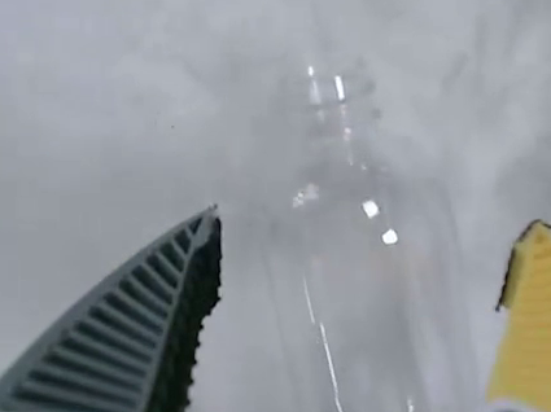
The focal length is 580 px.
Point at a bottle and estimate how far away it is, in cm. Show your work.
Pixel: (363, 266)
Opposite edges: (263, 257), (456, 254)
Span in pixels = √((456 − 263)² + (257 − 254)²) = 193 px
True span ≈ 5.0 cm
Depth = focal length × true span / span in pixels = 580 × 5.0 / 193 = 15.0 cm
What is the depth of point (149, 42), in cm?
14.6
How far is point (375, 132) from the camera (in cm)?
14.6
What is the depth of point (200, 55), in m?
0.145
